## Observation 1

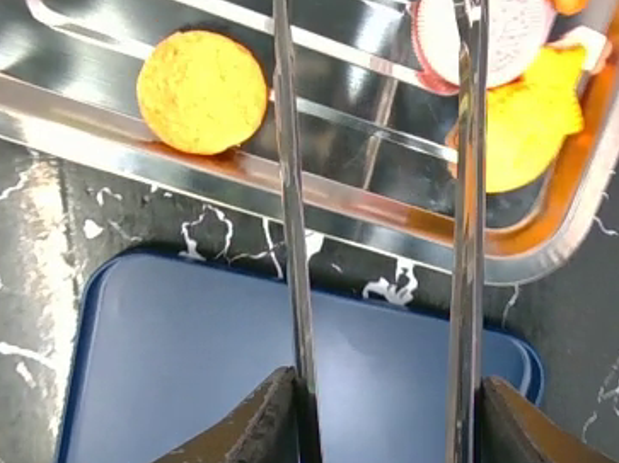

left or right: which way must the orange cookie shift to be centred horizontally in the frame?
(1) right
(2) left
1

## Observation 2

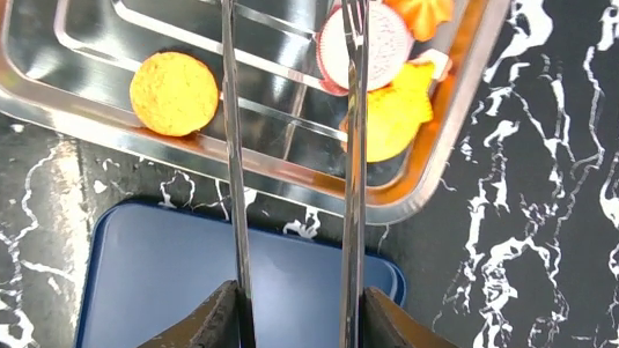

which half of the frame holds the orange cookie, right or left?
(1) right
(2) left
2

